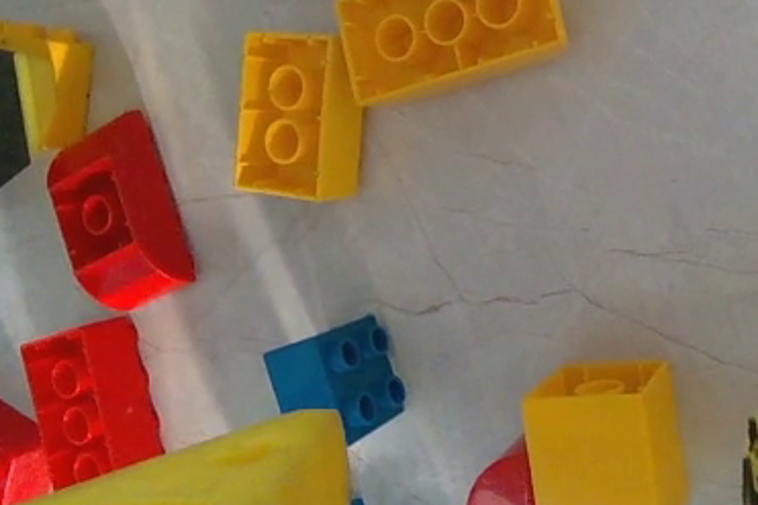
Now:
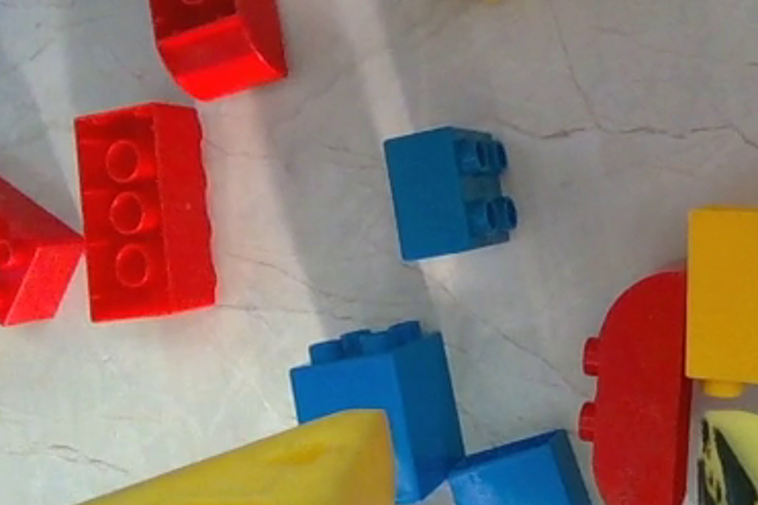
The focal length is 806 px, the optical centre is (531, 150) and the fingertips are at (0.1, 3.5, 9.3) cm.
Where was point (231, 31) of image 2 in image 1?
[134, 255]
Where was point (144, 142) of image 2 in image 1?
[79, 360]
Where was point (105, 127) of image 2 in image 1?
[46, 351]
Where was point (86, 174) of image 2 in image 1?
[38, 394]
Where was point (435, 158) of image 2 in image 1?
[307, 366]
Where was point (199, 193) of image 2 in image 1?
[141, 389]
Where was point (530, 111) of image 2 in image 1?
[403, 290]
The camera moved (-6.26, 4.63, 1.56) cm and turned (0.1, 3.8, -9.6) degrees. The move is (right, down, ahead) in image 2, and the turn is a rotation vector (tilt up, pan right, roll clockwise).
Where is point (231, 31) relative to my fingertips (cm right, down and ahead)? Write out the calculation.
Same point in image 1: (134, 255)
Lens distortion: small
Corrected for the turn = (134, 255) rotated by (-0.1, -3.8, 9.6) degrees = (53, 186)
Shift in x = 53 − 231 = -178 px
Pixels from centre = 53 − 531 = -478 px
Depth = (focal length × move right − pixels from centre × move ahead) ÷ shift = (806 × (-6.26) − (-478) × 1.56) ÷ (-178) = (-5045.56 − (-745.68)) ÷ (-178) = -4299.88 ÷ (-178) = 24.2 cm
Right of the camera = (x − centre x) × depth ÷ focal length = (231 − 531) × 24.2 ÷ 806 = -9.0 cm
Down from the camera = (y − centre y) × depth ÷ focal length = (31 − 150) × 24.2 ÷ 806 = -3.6 cm
Offset = (right, down, depth) − fingertips = (-9.0, -3.6, 24.2) − (0.1, 3.5, 9.3) = (-9.1, -7.1, 14.9) cm
Between the fingers? no
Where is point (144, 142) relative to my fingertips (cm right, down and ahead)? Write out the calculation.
Same point in image 1: (79, 360)
Lens distortion: small
Corrected for the turn = (79, 360) rotated by (-0.1, -3.8, 9.6) degrees = (-25, 284)
Shift in x = -25 − 144 = -169 px
Pixels from centre = -25 − 531 = -556 px
Depth = (focal length × move right − pixels from centre × move ahead) ÷ shift = (806 × (-6.26) − (-556) × 1.56) ÷ (-169) = (-5045.56 − (-867.36)) ÷ (-169) = -4178.2 ÷ (-169) = 24.7 cm
Right of the camera = (x − centre x) × depth ÷ focal length = (144 − 531) × 24.7 ÷ 806 = -11.9 cm
Down from the camera = (y − centre y) × depth ÷ focal length = (142 − 150) × 24.7 ÷ 806 = -0.2 cm
Offset = (right, down, depth) − fingertips = (-11.9, -0.2, 24.7) − (0.1, 3.5, 9.3) = (-12.0, -3.7, 15.4) cm
Between the fingers? no
